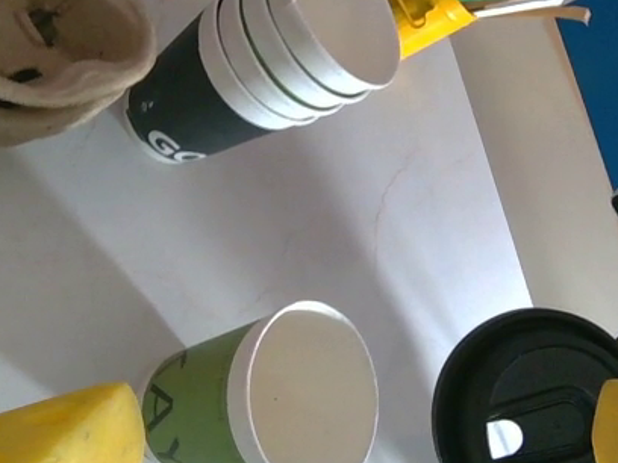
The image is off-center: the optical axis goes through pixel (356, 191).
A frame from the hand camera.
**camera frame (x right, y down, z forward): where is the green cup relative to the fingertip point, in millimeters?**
[-41, 63, 180]

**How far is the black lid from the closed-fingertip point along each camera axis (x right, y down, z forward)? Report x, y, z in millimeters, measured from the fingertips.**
[66, 34, 135]

